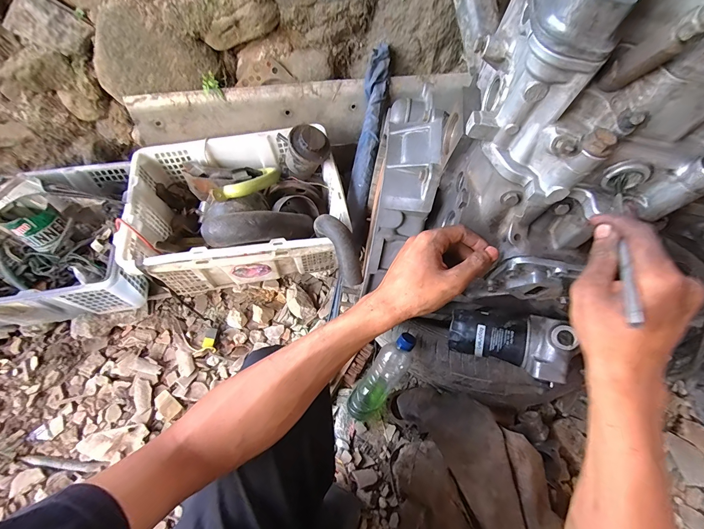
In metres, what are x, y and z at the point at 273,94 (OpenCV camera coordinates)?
(-0.197, -0.425, 0.796)

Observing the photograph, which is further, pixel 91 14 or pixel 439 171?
pixel 91 14

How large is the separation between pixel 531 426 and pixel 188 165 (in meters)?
0.998

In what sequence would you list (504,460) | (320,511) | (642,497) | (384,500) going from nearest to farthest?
(642,497), (320,511), (504,460), (384,500)

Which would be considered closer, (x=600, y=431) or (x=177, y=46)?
(x=600, y=431)

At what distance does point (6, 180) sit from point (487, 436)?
116.4 centimetres

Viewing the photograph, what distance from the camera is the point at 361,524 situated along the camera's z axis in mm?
592

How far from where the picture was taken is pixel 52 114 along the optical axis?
767mm

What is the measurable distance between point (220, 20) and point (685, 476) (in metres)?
1.333

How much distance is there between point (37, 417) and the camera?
71.1 cm

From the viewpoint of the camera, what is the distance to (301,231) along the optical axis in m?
0.725

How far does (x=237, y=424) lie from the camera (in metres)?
0.299

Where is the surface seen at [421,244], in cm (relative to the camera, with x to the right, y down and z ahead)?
(6.9, -2.0, 31.7)

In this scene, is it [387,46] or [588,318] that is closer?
[588,318]

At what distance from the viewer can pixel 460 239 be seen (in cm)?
33.1

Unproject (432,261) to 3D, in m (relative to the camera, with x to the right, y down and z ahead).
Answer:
(0.079, -0.003, 0.309)

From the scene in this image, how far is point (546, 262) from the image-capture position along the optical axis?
36.2 cm

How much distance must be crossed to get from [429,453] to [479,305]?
0.289m

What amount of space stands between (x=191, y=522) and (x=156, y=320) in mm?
598

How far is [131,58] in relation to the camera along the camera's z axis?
27.81 inches

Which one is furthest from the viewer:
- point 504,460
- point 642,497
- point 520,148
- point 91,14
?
point 91,14

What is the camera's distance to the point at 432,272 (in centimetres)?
30.8

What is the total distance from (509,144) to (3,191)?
1.074 m
